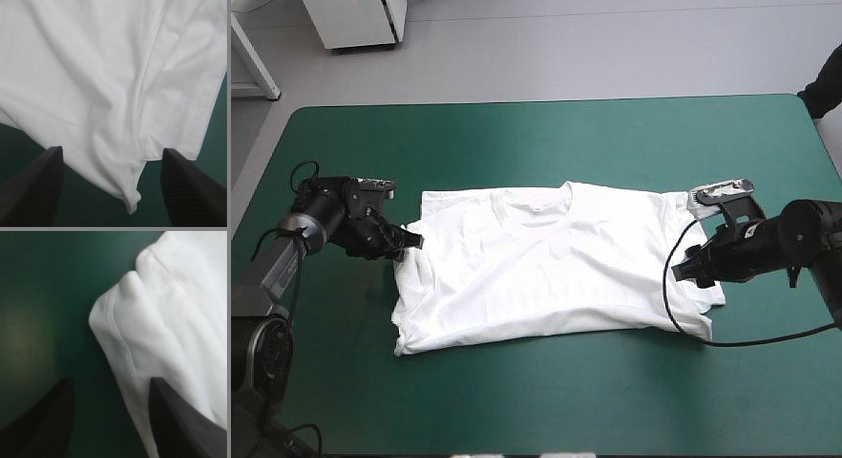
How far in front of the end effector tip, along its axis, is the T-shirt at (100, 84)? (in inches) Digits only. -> 5.8
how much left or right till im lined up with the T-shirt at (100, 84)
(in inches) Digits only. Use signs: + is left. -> 0.5
